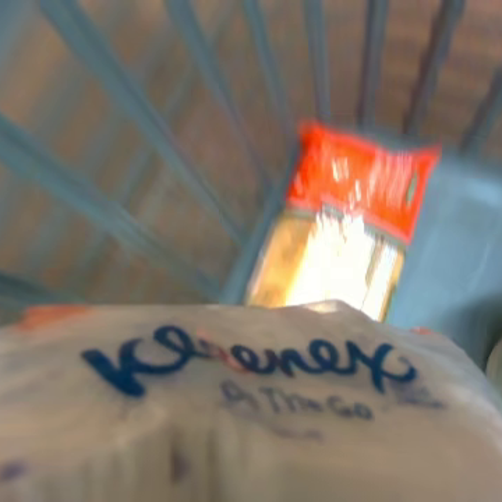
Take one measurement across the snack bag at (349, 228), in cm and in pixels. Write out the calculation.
Actual size: about 7.4 cm
Edge pixels: (284, 207), (407, 248)
Apparent size = sqrt((407 - 284)^2 + (248 - 207)^2) = 130 px
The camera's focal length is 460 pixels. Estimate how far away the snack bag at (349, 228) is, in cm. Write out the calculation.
Depth = focal length * actual size / apparent size = 460 * 7.4 / 130 = 26.2 cm
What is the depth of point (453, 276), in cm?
26.9
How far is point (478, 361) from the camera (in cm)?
25.3
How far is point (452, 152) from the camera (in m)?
0.275
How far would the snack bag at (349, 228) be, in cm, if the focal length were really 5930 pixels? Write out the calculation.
Depth = focal length * actual size / apparent size = 5930 * 7.4 / 130 = 337.6 cm
